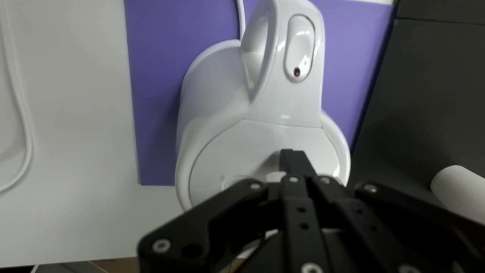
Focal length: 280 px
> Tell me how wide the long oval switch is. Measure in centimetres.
It measures about 1.6cm.
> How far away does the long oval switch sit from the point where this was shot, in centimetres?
It's about 15.6cm away.
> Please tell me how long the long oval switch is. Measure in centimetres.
Roughly 3.8cm at its longest.
